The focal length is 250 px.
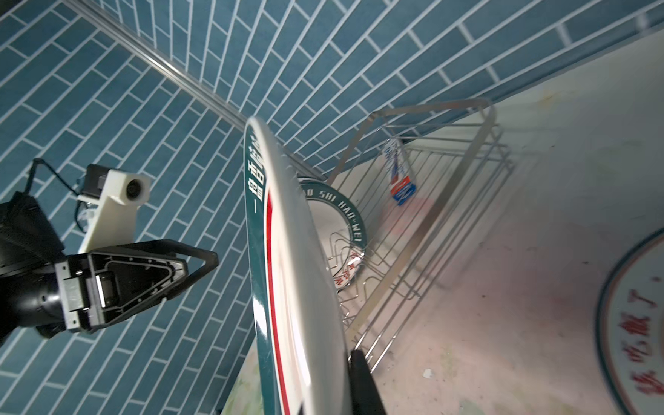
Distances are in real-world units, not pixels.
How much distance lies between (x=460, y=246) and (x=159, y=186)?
0.745m

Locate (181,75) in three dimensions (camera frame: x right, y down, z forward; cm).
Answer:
(-43.0, -35.1, 75.5)

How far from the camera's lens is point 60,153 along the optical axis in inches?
24.25

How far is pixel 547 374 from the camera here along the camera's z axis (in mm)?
210

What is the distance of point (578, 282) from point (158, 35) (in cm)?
93.2

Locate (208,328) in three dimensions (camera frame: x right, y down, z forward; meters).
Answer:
(-0.350, 0.322, 0.717)

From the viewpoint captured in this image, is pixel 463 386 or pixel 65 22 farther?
pixel 65 22

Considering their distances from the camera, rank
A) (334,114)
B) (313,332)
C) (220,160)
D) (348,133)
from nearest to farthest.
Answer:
1. (313,332)
2. (334,114)
3. (348,133)
4. (220,160)

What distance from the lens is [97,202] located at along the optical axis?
0.241 m

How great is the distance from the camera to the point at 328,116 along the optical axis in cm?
66.5

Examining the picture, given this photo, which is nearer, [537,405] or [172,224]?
[537,405]

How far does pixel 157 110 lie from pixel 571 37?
894 mm

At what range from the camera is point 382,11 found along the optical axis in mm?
408

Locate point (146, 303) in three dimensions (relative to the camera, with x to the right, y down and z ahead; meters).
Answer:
(-0.171, 0.083, 0.235)

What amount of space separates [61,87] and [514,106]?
0.963 m

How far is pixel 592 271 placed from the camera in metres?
0.221

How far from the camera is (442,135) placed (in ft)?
1.611

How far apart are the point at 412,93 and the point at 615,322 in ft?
1.459

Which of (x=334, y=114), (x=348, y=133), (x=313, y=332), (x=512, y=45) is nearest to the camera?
(x=313, y=332)

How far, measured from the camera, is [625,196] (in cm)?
22.9

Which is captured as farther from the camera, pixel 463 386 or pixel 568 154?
pixel 568 154

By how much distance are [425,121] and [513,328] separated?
417 millimetres

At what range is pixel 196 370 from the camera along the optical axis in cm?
68.8
